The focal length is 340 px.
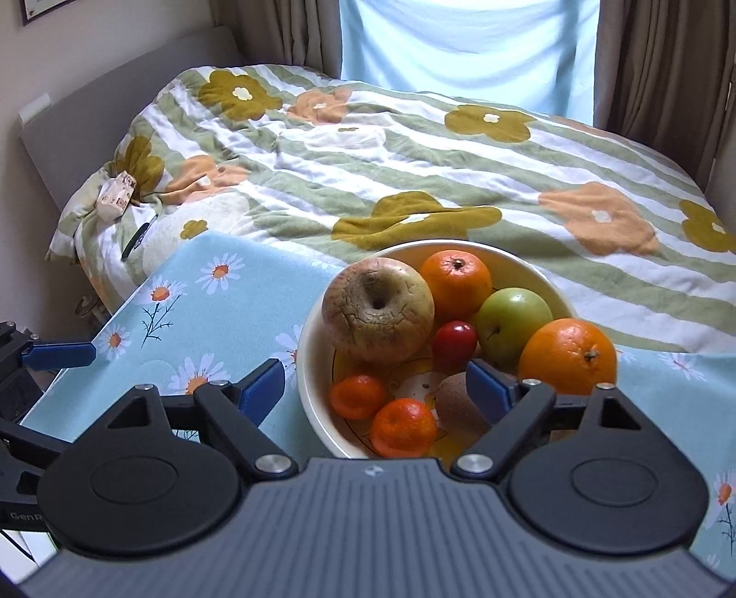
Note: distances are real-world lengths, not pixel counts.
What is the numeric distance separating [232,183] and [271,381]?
0.837 meters

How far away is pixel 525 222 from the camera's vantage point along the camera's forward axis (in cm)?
58.1

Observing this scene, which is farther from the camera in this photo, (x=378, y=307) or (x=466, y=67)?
(x=466, y=67)

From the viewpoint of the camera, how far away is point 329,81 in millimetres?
1256

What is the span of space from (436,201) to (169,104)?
0.971m

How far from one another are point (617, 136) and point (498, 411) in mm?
1295

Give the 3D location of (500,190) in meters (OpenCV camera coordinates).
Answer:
(0.277, -0.201, 0.691)

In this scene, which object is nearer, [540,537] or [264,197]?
[540,537]

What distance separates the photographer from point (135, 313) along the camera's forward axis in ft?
0.966

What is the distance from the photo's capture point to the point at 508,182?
27.91 inches

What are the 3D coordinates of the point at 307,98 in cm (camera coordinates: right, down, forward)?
(-24.0, -68.4, 113.1)

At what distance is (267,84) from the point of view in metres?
1.163

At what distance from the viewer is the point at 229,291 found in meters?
0.313

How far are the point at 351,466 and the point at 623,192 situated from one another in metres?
0.915

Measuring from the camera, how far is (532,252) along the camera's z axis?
1.810 ft

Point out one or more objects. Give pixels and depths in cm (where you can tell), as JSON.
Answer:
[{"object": "green apple", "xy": [513, 324], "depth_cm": 20.5}, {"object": "larger orange", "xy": [568, 357], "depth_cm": 15.3}, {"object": "small red fruit", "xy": [454, 345], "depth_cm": 22.0}, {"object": "kiwi", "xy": [460, 396]}, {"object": "wrinkled brown apple", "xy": [377, 313], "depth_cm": 20.6}, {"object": "cream bowl", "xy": [317, 414], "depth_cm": 19.2}]

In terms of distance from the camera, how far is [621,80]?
0.849 m
